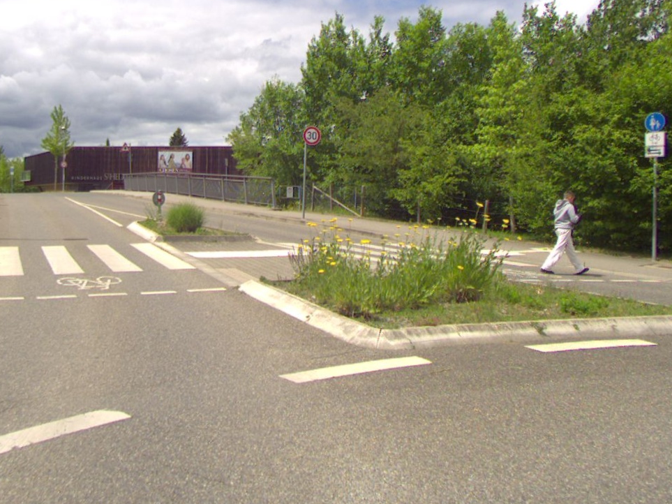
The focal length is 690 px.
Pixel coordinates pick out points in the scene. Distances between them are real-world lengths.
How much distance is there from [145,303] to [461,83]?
25.2m

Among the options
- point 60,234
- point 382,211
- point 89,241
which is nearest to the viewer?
point 89,241

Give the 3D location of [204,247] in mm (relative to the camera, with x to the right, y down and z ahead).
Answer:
(-2818, -72, 14662)

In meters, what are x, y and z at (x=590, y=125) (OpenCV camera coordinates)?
(6.07, -3.01, 18.27)

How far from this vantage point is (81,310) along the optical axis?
25.5 feet

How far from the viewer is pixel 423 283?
8928 millimetres

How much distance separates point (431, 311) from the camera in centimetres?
825

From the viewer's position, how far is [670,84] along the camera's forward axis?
17255mm

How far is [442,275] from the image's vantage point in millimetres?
9367

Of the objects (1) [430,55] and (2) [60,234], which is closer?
(2) [60,234]

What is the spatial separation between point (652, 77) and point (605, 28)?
1455 centimetres

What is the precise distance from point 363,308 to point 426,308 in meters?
0.99

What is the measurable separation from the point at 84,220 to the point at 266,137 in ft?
50.1

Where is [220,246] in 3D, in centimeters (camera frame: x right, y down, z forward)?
(-254, -10, 1507)

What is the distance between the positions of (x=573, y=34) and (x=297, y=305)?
25.6 meters

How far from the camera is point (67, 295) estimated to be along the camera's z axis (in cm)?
876

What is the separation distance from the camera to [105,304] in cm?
839

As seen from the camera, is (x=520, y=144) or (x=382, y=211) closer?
(x=520, y=144)

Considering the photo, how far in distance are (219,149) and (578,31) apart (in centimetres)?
5072

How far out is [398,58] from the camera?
30836 mm

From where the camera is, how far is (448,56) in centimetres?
2982

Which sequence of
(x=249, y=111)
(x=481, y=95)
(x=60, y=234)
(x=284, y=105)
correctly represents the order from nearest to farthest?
(x=60, y=234) < (x=481, y=95) < (x=284, y=105) < (x=249, y=111)

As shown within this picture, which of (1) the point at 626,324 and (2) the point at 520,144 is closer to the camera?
(1) the point at 626,324
